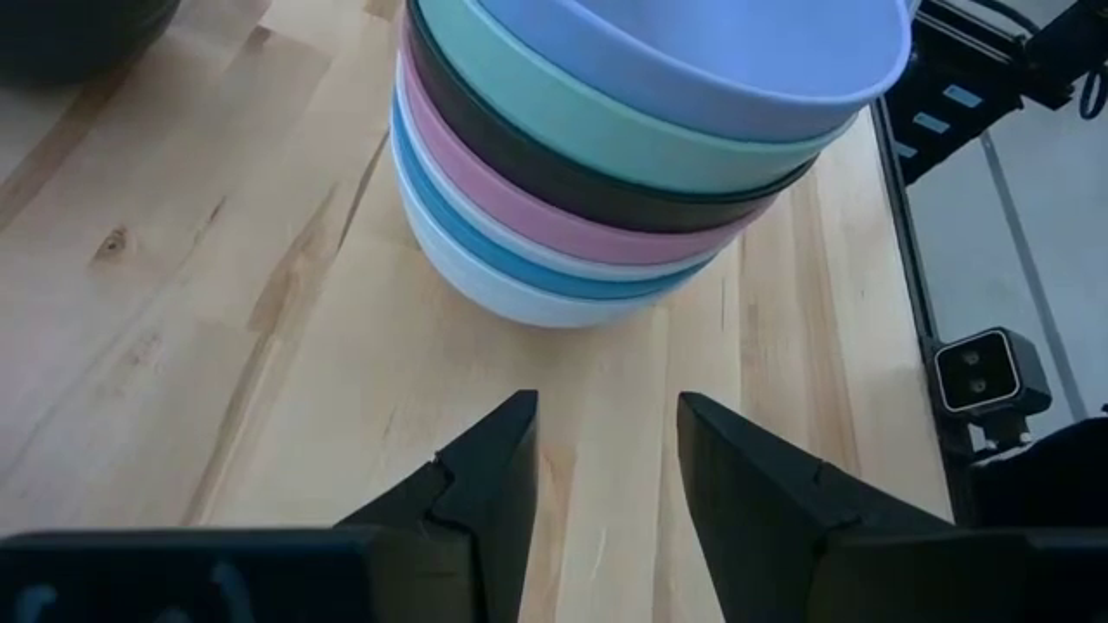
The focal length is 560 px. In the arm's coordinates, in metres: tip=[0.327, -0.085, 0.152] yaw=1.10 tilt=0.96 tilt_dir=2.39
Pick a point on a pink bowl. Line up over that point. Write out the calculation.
Pink bowl: pixel (591, 241)
Where the gripper would land: (452, 542)
Error right in the picture ≈ 0.009 m
Error up in the picture ≈ 0.065 m
Picture right, in the arm's axes = (cos(yaw), sin(yaw)) = (cos(1.10), sin(1.10)) = (0.454, 0.891)
Picture up, in the arm's axes = (-sin(yaw), cos(yaw)) = (-0.891, 0.454)
Move = error right × picture right + error up × picture up = 0.009 × (0.454, 0.891) + 0.065 × (-0.891, 0.454) = (-0.054, 0.038) m
Target = tip + move = (0.327, -0.085) + (-0.054, 0.038) = (0.273, -0.047) m
Distance to move = √((-0.054)² + 0.038²) = 0.066 m
Lined up before the move (within 0.02 m)? 0.066 ≥ 0.02, so no
